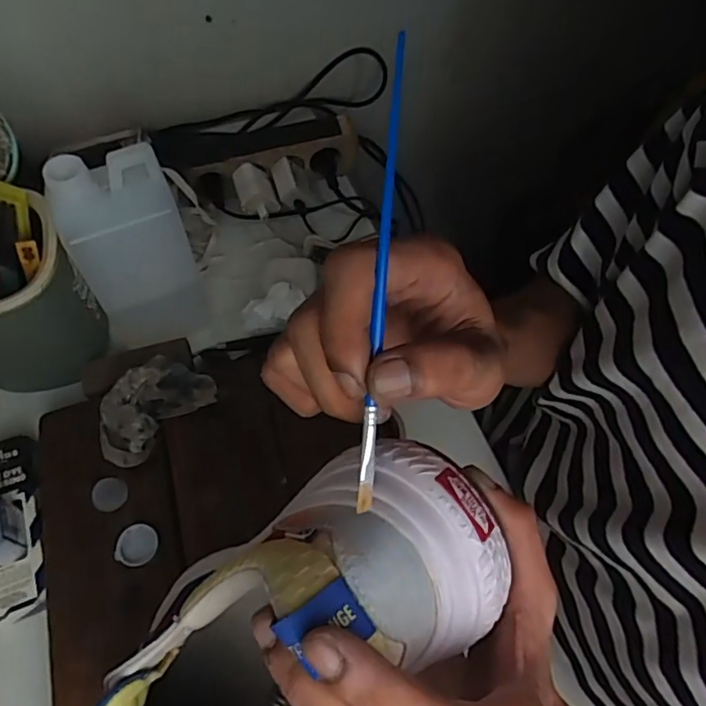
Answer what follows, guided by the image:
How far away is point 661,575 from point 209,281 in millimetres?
479

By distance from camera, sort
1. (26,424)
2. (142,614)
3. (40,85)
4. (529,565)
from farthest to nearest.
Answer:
1. (40,85)
2. (26,424)
3. (142,614)
4. (529,565)

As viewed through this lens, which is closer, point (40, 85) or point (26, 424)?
point (26, 424)

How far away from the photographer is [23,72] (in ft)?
2.09

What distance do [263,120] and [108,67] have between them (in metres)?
0.18

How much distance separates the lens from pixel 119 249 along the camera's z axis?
1.459 feet

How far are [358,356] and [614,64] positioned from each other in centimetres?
110.5

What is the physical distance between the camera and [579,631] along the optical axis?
0.40m

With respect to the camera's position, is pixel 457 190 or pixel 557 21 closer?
pixel 557 21

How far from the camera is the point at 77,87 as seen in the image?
0.68 metres

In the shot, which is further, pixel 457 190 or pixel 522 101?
pixel 457 190

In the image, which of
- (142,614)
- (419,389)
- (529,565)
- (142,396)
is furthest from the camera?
(142,396)

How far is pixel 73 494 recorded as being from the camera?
46.4 cm

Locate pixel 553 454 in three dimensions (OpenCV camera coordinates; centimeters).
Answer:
(15.5, 7.8, 44.6)

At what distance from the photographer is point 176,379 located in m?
0.49

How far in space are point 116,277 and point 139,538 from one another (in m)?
0.21

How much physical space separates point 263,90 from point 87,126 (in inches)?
8.97

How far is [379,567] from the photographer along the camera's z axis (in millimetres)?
199

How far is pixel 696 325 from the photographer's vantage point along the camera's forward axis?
278 mm

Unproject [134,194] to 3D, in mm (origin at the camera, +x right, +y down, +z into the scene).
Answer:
(-163, -119, 431)

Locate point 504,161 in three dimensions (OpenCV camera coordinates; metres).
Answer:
(0.298, -0.378, 1.136)

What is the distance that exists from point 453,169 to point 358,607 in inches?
40.74

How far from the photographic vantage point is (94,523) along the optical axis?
45.2cm
